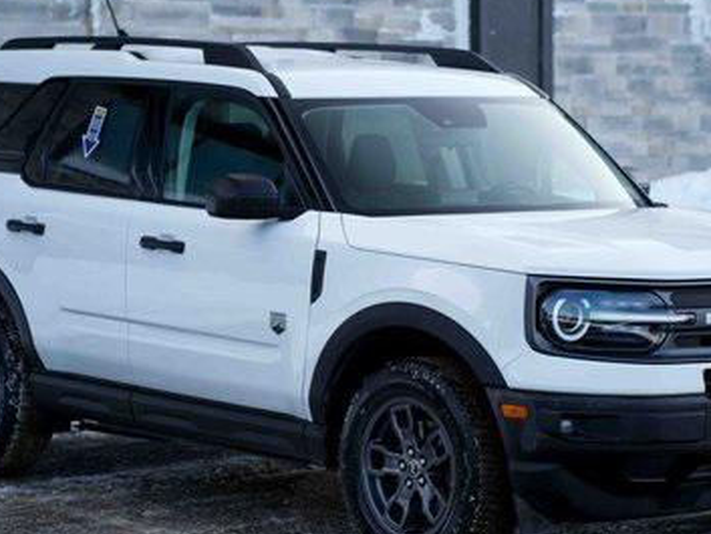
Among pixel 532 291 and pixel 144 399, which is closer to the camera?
pixel 532 291

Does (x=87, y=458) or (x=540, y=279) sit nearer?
(x=540, y=279)

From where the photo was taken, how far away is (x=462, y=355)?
6.84 meters

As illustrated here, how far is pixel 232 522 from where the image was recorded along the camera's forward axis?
795 centimetres

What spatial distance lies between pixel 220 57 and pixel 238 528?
1.91 meters

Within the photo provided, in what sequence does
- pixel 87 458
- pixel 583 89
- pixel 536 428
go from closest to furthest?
pixel 536 428
pixel 87 458
pixel 583 89

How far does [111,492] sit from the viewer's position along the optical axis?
28.3ft

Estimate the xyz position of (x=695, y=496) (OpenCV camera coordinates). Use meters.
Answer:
(1.15, 0.78, 6.78)

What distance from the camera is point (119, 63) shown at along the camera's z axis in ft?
28.2

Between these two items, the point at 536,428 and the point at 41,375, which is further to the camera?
the point at 41,375

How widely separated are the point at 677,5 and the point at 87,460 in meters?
11.4

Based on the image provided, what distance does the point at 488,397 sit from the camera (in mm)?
6739

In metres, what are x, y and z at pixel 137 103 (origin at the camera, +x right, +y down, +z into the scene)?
(-0.90, -0.68, 8.40)

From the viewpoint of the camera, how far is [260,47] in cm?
867

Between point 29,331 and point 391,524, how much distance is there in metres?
2.29

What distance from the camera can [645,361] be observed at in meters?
6.61

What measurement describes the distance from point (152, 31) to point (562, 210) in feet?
30.6

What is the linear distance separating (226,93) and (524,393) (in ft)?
6.81

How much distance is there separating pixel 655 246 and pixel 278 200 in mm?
1456

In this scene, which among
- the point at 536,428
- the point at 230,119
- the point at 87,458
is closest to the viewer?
the point at 536,428

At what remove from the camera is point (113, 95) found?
8550 mm

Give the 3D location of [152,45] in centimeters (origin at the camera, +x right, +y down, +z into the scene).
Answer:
(-87, -95, 870)

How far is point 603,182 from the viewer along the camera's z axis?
8191mm
